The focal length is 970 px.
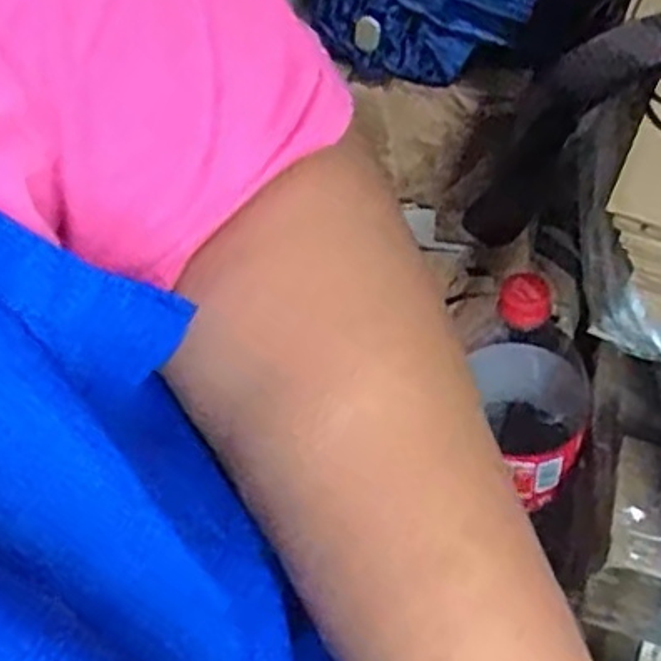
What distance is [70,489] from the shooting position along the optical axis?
190mm

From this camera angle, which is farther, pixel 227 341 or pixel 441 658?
pixel 227 341

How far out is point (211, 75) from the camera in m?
0.24

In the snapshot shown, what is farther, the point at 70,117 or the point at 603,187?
the point at 603,187

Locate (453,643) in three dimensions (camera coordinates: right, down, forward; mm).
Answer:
(28, 70, 223)

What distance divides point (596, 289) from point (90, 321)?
28.2cm

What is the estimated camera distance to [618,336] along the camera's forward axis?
0.41 metres

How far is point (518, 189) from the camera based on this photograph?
0.60 metres

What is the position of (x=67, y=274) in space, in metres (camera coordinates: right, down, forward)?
(-0.052, -0.011, 0.192)

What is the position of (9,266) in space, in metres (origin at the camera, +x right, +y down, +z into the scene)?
(-0.060, -0.012, 0.179)

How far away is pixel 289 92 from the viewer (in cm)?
25.6

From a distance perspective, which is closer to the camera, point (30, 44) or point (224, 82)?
point (30, 44)

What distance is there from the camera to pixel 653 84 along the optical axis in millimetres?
421

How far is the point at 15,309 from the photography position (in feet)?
0.60

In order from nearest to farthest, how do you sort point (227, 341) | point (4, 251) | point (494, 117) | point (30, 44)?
1. point (4, 251)
2. point (30, 44)
3. point (227, 341)
4. point (494, 117)

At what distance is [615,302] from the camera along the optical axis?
1.292ft

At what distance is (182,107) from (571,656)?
15.8 centimetres

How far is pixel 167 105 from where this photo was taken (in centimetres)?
23.2

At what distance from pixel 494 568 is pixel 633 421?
0.40 m

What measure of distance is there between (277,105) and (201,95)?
0.03m

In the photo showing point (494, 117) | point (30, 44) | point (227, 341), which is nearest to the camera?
point (30, 44)

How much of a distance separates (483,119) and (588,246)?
0.17 m

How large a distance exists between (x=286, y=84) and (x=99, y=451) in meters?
0.11
